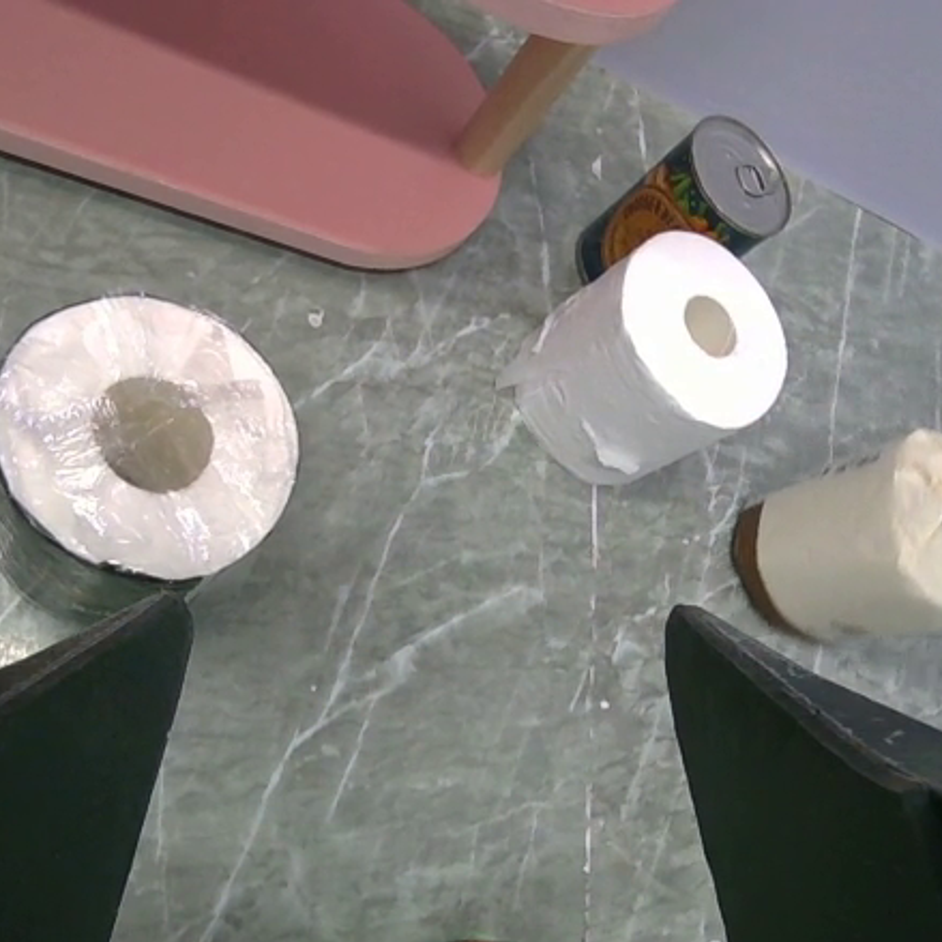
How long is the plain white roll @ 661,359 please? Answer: Looks like 14.4 cm.
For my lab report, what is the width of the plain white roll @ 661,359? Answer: My estimate is 10.0 cm.
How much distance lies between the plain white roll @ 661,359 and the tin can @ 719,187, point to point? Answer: Approximately 12.0 cm.
